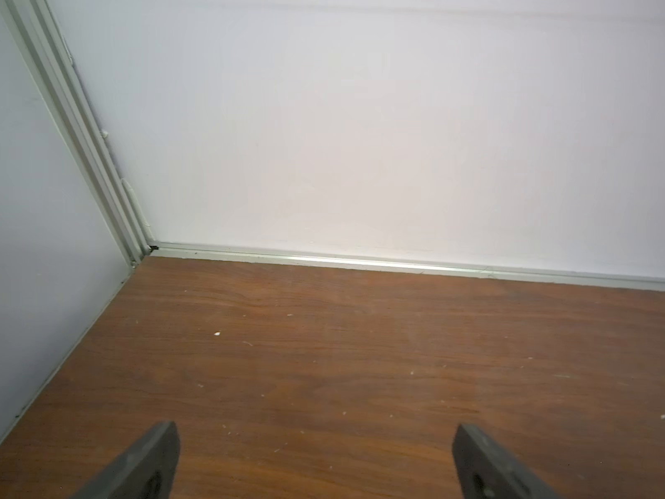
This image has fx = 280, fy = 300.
Input: does the spot at (311, 278) sit further than 300 mm away from the lens
Output: Yes.
Input: What is the depth value of the spot at (207, 480)? No need to be exact.
Output: ~224 mm.
Input: As seen in the photo, which lies farther from the camera: the spot at (634, 271) or the spot at (431, 333)?
Output: The spot at (634, 271).
Input: Can you tell me which is farther away, the spot at (537, 283) or the spot at (6, 308)?
Output: The spot at (537, 283).
Input: what is distance of the spot at (70, 302) to the camera
No need to be exact.
Output: ~347 mm.
